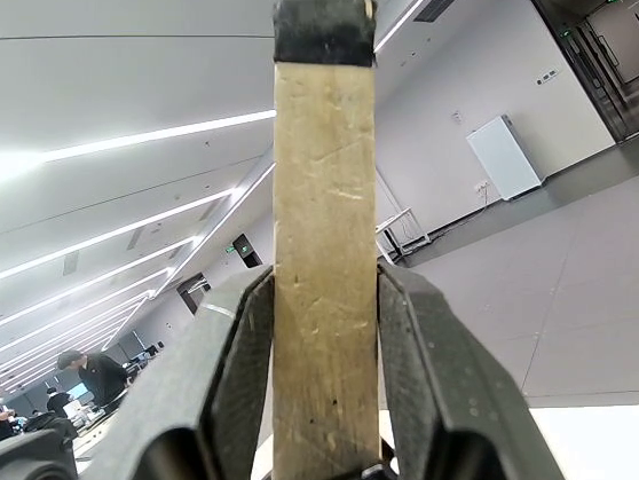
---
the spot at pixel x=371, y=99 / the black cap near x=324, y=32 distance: 0.9 in.
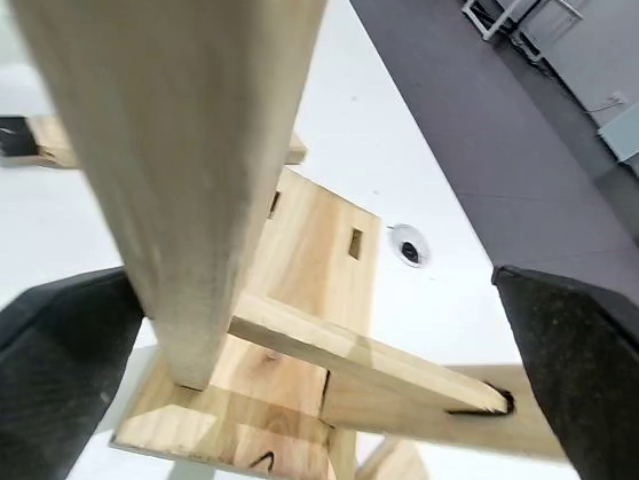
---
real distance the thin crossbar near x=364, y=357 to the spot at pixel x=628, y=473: 3.1 in.
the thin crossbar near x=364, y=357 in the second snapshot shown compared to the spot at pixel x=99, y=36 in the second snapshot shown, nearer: The spot at pixel x=99, y=36 in the second snapshot shown.
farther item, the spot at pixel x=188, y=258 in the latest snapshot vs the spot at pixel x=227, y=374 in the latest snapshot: The spot at pixel x=227, y=374 in the latest snapshot.
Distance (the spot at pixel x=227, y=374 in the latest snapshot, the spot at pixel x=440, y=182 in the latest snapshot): 15.1 in.
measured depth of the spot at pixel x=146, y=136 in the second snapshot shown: 1.4 in.
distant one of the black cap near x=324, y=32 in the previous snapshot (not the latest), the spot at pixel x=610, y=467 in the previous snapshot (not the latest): The spot at pixel x=610, y=467 in the previous snapshot (not the latest).
